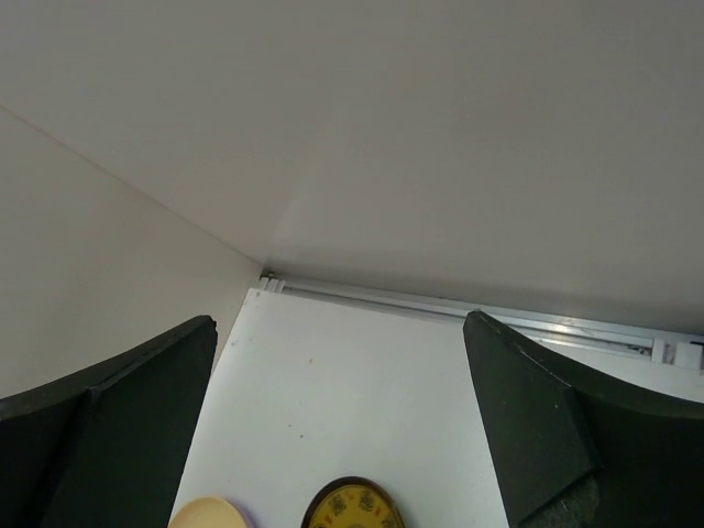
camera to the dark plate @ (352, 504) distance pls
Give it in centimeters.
52.0 centimeters
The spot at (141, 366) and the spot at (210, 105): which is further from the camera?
The spot at (210, 105)
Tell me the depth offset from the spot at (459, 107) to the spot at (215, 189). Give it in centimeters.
27.4 centimeters
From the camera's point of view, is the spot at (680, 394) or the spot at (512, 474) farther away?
The spot at (680, 394)
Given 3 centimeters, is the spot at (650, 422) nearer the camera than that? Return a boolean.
False
